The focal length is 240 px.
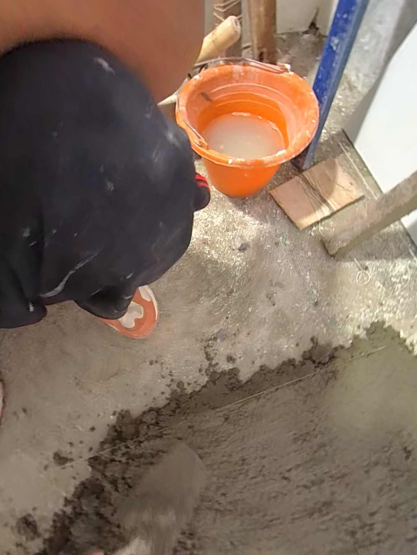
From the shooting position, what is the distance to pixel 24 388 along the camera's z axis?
47.8cm

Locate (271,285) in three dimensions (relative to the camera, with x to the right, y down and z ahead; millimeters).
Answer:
(134, 17, 518)

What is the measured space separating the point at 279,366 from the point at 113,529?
0.375 meters

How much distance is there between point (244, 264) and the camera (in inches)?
20.99

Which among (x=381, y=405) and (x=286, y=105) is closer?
(x=381, y=405)

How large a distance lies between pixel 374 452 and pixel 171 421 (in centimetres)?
34.3

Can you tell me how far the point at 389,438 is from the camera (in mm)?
405

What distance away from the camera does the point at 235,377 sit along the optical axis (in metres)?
0.467

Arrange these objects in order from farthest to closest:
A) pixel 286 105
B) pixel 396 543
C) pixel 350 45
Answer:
pixel 286 105 > pixel 350 45 > pixel 396 543

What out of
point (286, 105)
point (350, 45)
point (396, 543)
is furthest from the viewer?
point (286, 105)

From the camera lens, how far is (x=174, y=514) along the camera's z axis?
331 mm

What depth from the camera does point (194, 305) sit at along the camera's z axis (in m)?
0.512

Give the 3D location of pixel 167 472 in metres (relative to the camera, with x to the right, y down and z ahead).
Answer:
(-0.062, 0.295, 0.366)

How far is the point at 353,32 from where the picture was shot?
15.51 inches

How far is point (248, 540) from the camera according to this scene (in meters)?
0.373

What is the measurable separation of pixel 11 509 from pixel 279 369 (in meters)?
0.541

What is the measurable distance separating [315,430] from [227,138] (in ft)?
2.060

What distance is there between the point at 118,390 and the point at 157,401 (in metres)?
0.081

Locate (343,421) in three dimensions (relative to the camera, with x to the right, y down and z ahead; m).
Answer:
(0.231, 0.247, 0.412)

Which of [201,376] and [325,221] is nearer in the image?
[201,376]

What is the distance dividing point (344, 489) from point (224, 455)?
19.6 centimetres

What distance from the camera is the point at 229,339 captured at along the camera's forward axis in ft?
1.617

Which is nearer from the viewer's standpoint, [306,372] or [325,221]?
[306,372]
